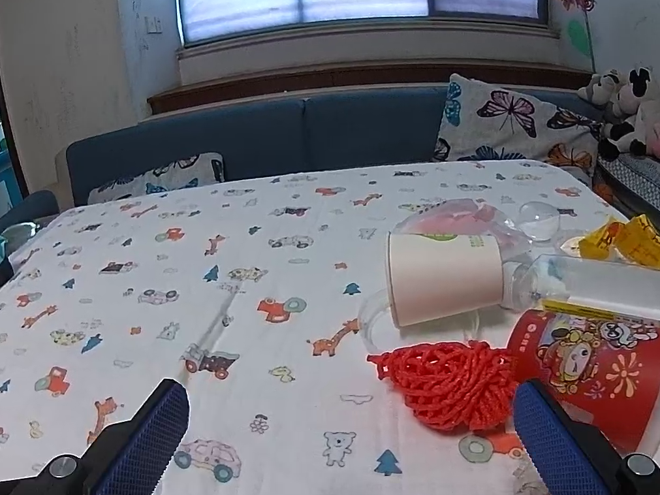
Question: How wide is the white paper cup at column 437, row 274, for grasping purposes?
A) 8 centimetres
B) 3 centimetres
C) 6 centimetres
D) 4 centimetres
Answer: A) 8 centimetres

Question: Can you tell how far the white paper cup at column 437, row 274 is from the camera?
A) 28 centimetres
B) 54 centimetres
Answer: A) 28 centimetres

